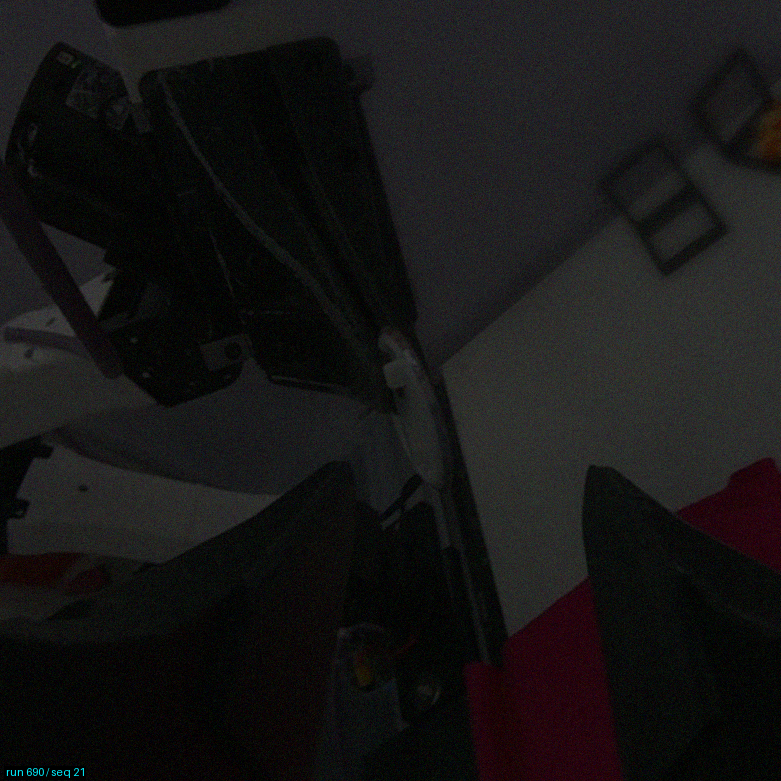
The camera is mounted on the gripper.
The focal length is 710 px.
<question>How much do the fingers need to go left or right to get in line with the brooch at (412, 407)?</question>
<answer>Left by 0.6 inches</answer>
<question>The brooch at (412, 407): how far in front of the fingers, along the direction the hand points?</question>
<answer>1.1 inches</answer>
